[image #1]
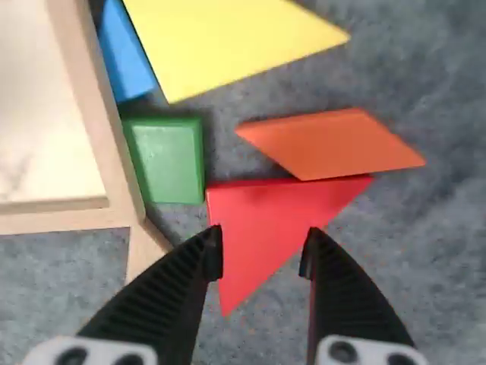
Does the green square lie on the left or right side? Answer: left
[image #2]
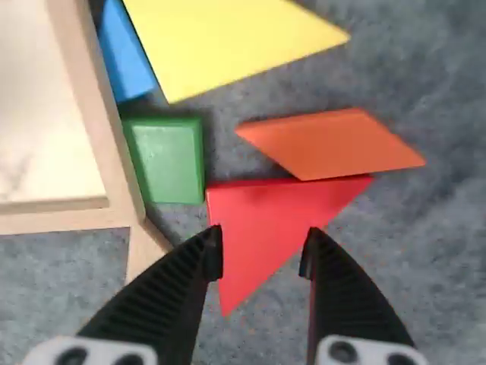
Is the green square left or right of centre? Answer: left
